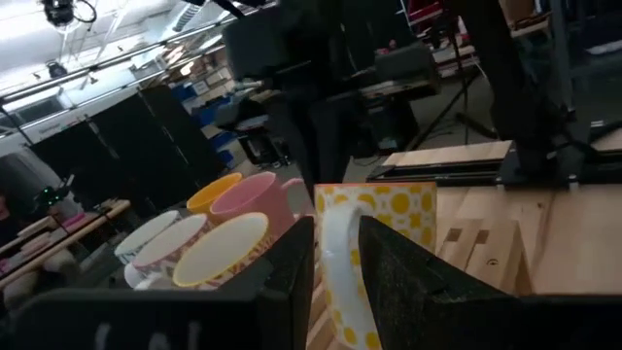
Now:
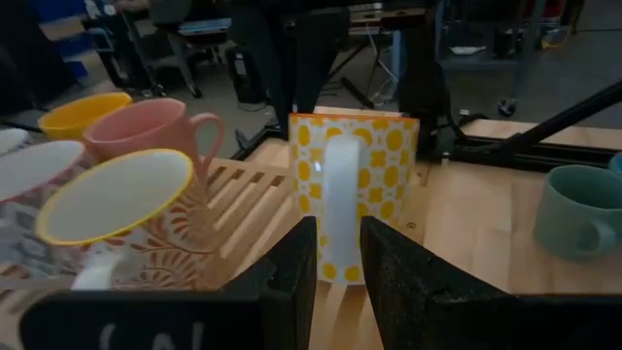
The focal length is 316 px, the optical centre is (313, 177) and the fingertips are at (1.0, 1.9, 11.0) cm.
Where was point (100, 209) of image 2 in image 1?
[211, 262]
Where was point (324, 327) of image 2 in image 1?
out of view
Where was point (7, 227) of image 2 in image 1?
[162, 278]
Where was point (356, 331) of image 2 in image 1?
out of view
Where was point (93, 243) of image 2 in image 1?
[201, 285]
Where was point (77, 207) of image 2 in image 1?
[196, 261]
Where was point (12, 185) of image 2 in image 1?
[164, 249]
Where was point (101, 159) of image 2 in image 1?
[215, 225]
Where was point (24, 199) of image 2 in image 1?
[170, 258]
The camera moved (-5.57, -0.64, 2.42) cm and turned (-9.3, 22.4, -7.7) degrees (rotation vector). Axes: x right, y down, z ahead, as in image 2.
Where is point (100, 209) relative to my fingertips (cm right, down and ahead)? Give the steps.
Match in image 1: (211, 262)
Lens distortion: small
Without the rotation = (211, 262) rotated by (9.3, -22.4, 7.7) degrees = (41, 196)
Parallax in x = 41 - 100 = -59 px
Pixels from centre = 41 - 313 = -272 px
Depth = (focal length * move right - pixels from centre * move ahead) / parallax = (316 * (-5.57) - (-272) * 2.42) / (-59) = (-1760.12 - (-658.24)) / (-59) = -1101.88 / (-59) = 18.7 cm
Right of the camera ~ -12.8 cm
Down from the camera ~ 1.9 cm
Offset = (right, down, depth) - fingertips = (-12.8, 1.9, 18.7) - (1.0, 1.9, 11.0) = (-13.8, 0.0, 7.7) cm
Is that point where the fingertips would close? no
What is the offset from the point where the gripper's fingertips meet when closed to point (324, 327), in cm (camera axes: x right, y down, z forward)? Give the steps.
Match in image 1: out of view, so can't triangulate
Estimated depth ~ 20.8 cm
Right of the camera = (x - centre x) * depth / focal length = (324 - 313) * 20.8 / 316 = 0.7 cm
Down from the camera = (y - centre y) * depth / focal length = (327 - 177) * 20.8 / 316 = 9.9 cm
Offset = (right, down, depth) - fingertips = (0.7, 9.9, 20.8) - (1.0, 1.9, 11.0) = (-0.3, 8.0, 9.8) cm
Is that point where the fingertips would close? no
